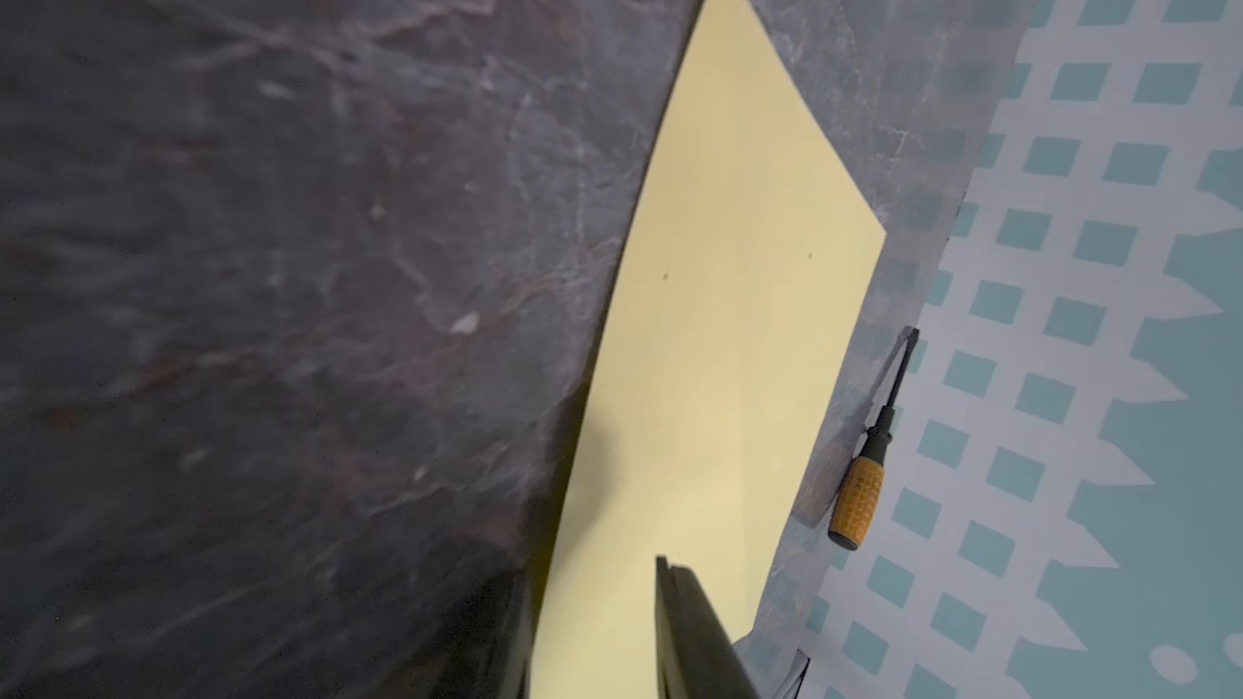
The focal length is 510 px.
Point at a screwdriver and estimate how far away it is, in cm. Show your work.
Position in the image: (858, 497)
Opposite edges: (842, 547), (915, 328)
Size in the image = sqrt((915 - 842)^2 + (547 - 328)^2) = 231 px
Physical size: about 16.0 cm
Depth = focal length * physical size / size in the image = 510 * 16.0 / 231 = 35.3 cm
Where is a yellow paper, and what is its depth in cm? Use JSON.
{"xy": [756, 237], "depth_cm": 13.1}
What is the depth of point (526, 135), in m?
0.07
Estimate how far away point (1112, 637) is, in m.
0.36
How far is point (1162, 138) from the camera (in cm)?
38.2
